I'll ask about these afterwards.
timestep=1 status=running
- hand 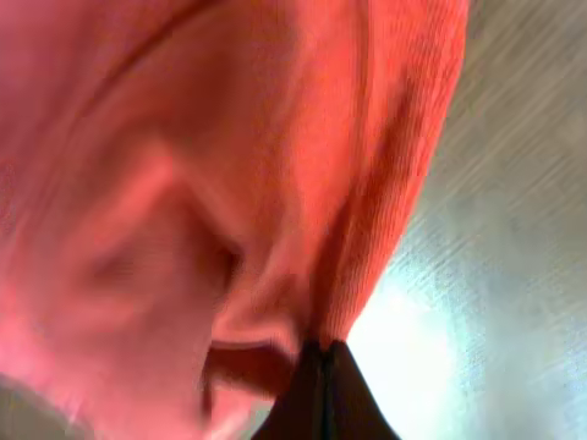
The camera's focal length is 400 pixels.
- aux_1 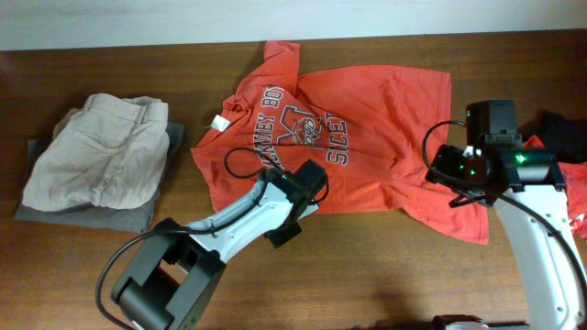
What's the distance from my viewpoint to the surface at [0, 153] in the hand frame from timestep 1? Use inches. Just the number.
4.5

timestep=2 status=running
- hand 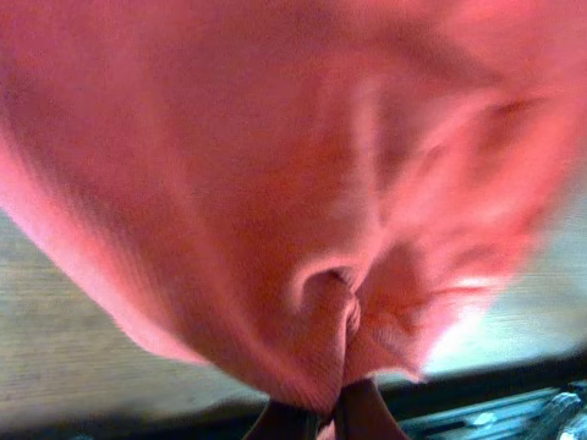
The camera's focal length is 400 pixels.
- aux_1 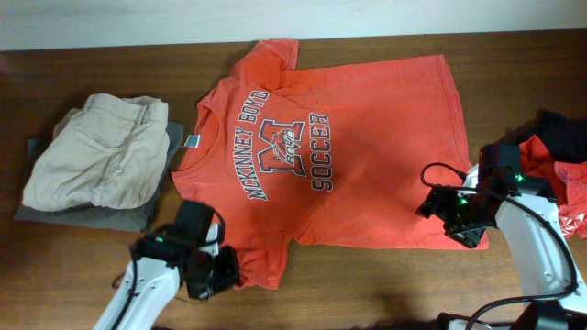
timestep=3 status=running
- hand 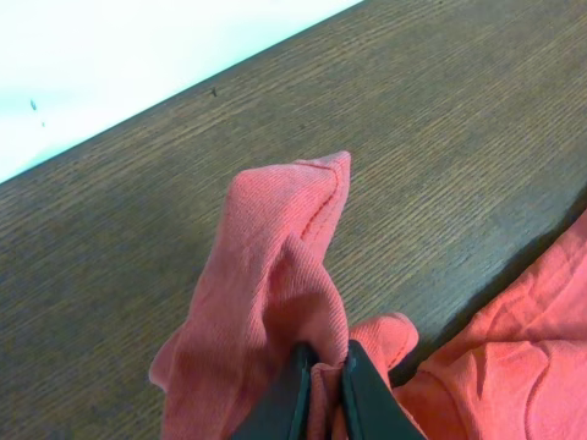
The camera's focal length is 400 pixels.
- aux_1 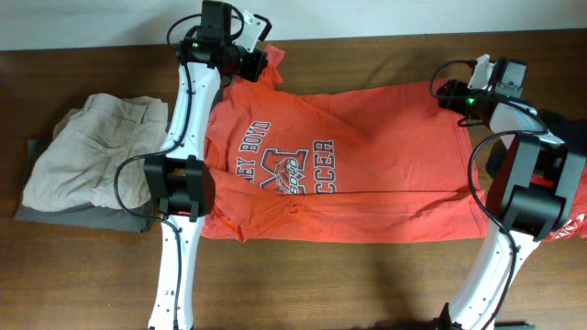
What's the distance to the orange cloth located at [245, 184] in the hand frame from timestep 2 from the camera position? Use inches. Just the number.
4.5

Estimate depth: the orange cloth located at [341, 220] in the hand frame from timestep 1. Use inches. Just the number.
3.7

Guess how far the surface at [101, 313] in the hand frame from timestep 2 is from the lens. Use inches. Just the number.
5.0

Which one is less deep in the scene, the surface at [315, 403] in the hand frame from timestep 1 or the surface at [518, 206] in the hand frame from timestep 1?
surface at [315, 403] in the hand frame from timestep 1

